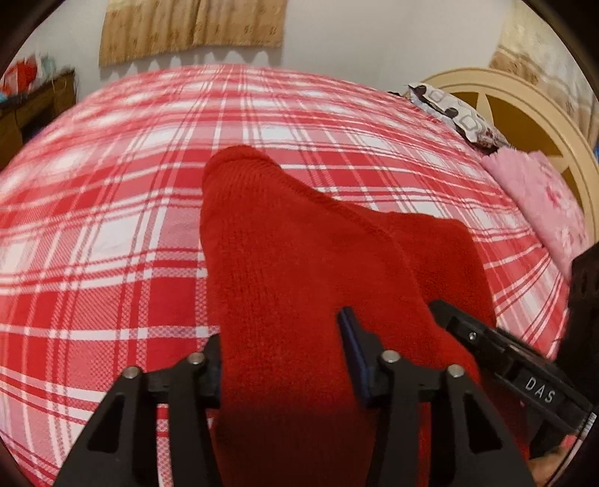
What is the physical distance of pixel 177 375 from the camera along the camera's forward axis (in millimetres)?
65

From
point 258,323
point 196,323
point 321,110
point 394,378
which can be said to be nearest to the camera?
point 394,378

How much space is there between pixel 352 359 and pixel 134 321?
0.12 m

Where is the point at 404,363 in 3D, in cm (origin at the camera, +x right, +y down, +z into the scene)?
(4.1, 4.0, 7.0)

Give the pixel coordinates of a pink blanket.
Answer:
[539, 199]

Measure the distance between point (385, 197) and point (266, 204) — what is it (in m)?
0.18

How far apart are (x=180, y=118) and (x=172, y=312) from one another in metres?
0.32

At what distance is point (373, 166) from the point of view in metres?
0.28

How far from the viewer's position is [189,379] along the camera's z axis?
0.06 metres

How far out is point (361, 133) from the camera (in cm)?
35.3

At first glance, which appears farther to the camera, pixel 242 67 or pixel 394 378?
pixel 242 67

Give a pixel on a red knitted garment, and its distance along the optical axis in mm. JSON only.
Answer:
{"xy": [285, 262], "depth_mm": 105}

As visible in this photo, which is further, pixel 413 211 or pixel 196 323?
pixel 413 211

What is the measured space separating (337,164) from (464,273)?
196mm

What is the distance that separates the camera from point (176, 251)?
148 millimetres

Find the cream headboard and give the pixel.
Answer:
(524,97)

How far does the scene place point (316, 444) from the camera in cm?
6.1

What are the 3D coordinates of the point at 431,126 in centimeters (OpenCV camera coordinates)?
(50.0, -46.3, 61.4)

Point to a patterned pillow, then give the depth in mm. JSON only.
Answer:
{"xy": [453, 112], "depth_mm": 674}

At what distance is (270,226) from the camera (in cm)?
11.2

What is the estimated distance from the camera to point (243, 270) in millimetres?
95
